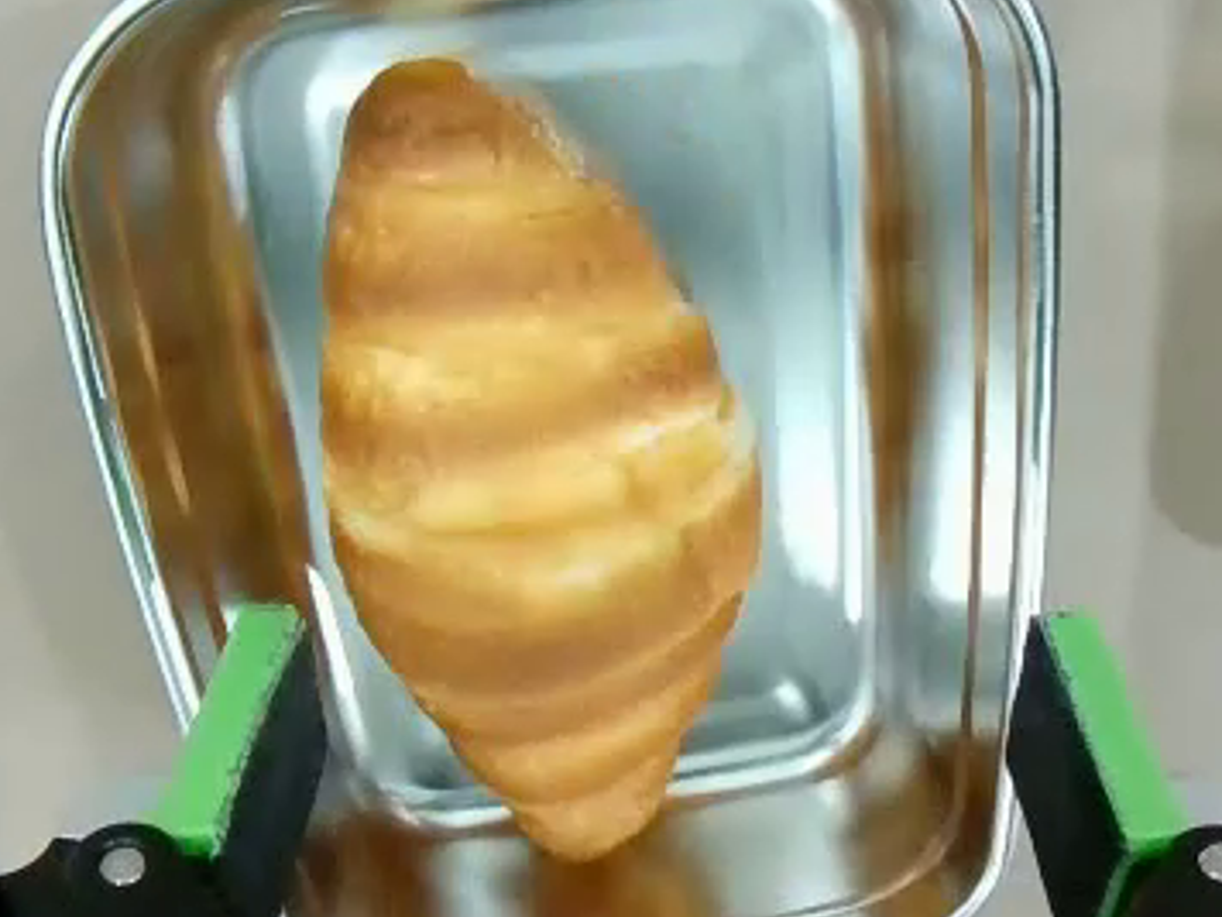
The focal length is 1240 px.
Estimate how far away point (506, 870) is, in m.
0.222
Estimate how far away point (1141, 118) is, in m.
0.216
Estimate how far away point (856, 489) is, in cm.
22.5
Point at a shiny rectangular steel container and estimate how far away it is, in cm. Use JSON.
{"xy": [777, 108], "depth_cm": 20.1}
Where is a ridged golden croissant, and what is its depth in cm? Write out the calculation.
Location: (537, 506)
Opposite edges: (324, 460), (756, 460)
Span in the image = 756 − 324 = 432 px
Physical span ≈ 6.6 cm
Depth = focal length × physical span / span in the image = 1240 × 6.6 / 432 = 18.9 cm
